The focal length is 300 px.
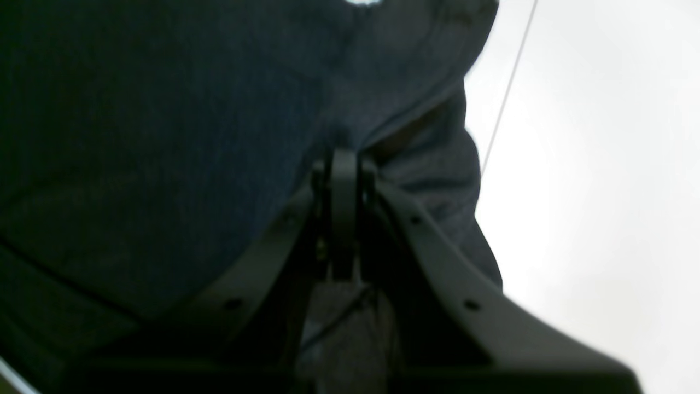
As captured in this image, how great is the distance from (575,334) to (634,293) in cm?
4.4

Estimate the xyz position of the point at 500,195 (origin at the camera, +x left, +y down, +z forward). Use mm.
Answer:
(-95, -1, 190)

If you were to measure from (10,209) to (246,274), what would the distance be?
0.324 metres

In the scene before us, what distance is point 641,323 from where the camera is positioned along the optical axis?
0.186m

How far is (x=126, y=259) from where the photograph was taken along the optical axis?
235mm

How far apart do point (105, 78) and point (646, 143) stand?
370 millimetres

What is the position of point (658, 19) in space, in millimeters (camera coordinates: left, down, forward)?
(-178, -103, 170)

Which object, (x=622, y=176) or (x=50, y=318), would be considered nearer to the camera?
(x=622, y=176)

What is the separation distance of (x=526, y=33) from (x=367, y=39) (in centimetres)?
9.8

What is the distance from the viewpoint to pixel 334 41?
17.4cm

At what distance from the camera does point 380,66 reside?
164mm

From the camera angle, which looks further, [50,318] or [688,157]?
[50,318]

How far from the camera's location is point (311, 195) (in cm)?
9.5

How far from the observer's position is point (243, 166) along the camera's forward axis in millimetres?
214

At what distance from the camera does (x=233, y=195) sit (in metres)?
0.217

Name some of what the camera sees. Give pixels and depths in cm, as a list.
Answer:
- dark fabric (164, 136): 22.1 cm

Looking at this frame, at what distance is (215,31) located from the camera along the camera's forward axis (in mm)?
208

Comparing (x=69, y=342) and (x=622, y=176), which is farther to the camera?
(x=69, y=342)
